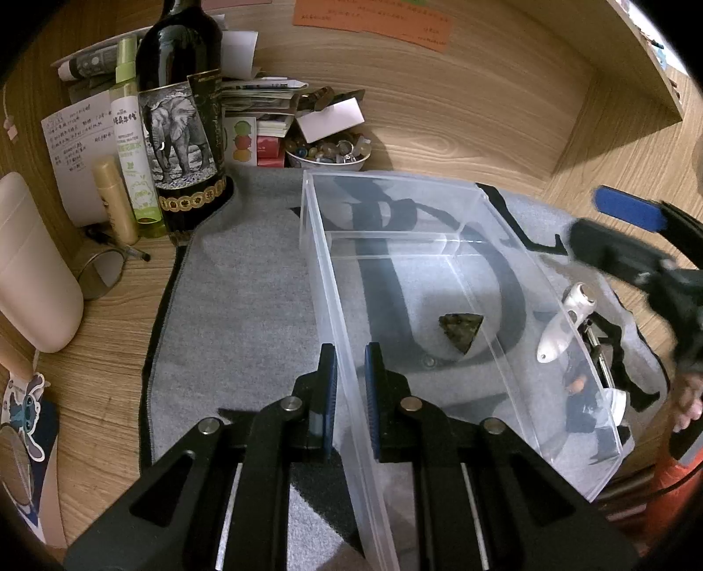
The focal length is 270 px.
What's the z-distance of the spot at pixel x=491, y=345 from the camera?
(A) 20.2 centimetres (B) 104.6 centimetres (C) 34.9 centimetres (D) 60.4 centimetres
A
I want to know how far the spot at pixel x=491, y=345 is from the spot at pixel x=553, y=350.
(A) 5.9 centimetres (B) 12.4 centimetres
A
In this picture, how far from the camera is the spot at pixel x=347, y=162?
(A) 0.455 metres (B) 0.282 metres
B
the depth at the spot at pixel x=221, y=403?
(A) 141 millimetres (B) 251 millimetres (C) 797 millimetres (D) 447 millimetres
A
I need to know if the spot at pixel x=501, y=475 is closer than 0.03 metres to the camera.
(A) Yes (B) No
B
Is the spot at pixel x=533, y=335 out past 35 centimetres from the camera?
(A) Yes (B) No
B
